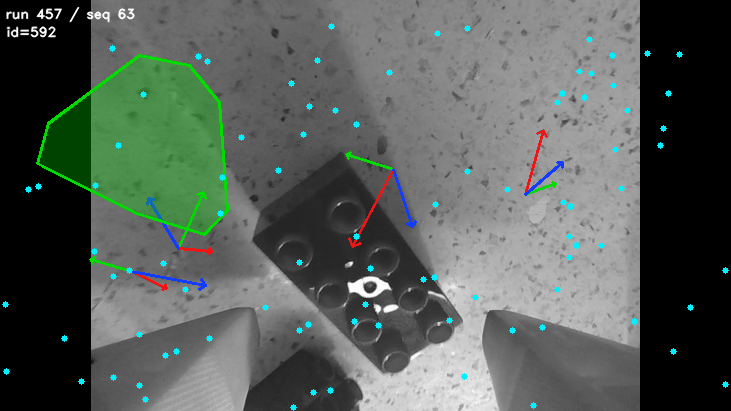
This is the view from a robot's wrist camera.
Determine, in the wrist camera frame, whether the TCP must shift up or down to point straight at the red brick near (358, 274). up
